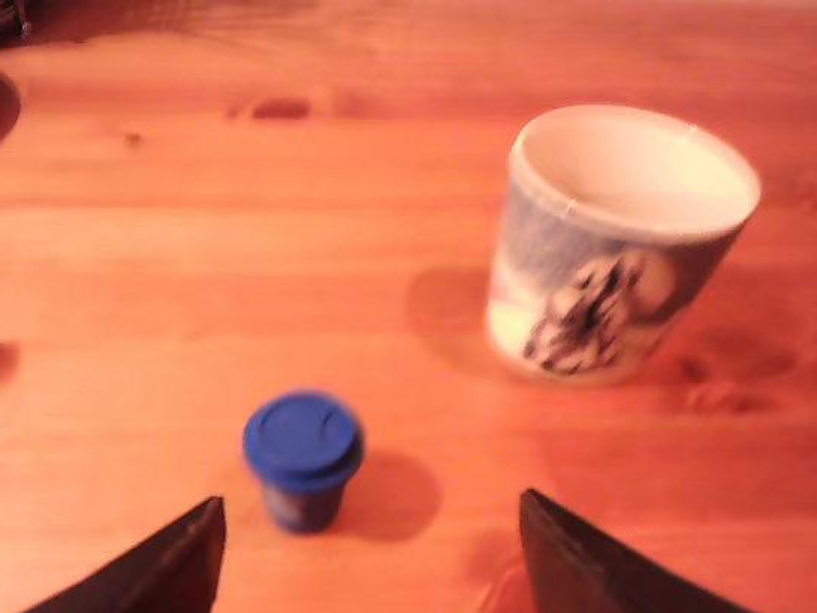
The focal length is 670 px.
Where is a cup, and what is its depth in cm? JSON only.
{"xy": [615, 238], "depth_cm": 21.8}
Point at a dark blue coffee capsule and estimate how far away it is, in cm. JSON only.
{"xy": [304, 456], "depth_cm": 17.6}
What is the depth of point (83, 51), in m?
0.410
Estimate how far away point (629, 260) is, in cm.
22.3
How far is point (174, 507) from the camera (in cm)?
20.9
